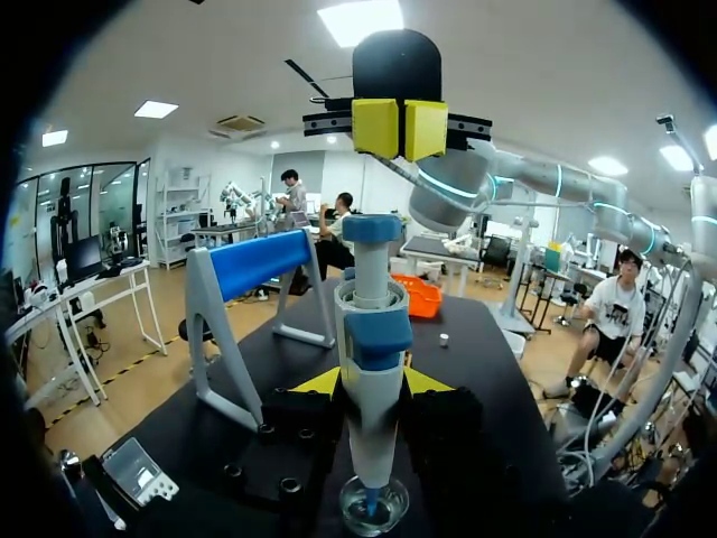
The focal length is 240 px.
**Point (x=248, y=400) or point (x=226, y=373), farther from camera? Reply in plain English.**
Point (x=226, y=373) is further.

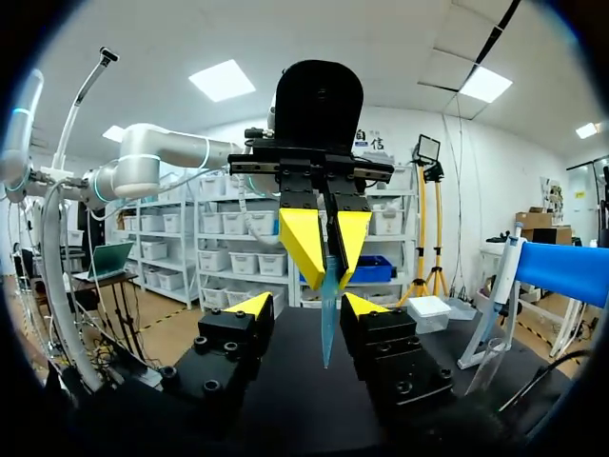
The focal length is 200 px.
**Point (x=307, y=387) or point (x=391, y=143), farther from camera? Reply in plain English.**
Point (x=391, y=143) is further.

